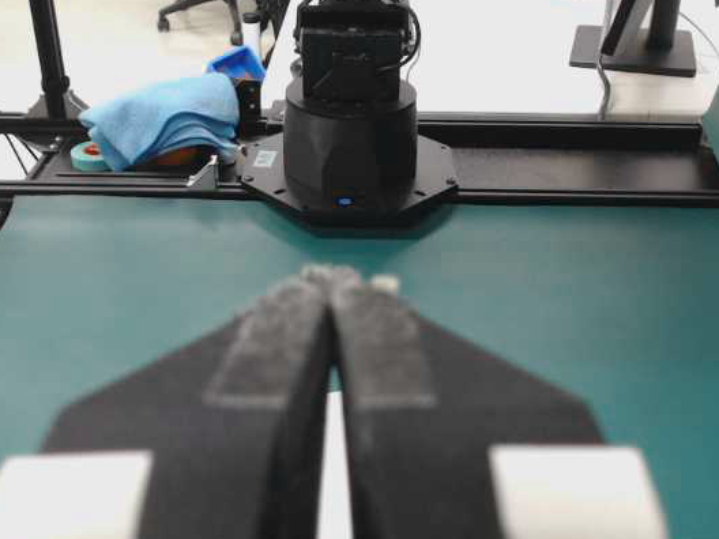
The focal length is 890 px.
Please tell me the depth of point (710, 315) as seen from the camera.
658 millimeters.
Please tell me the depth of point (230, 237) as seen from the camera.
740 millimeters.
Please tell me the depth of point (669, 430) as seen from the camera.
553 millimeters.
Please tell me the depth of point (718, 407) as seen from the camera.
572 millimeters.
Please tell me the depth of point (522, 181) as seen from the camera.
819 millimeters.
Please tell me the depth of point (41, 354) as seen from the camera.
608 millimeters.
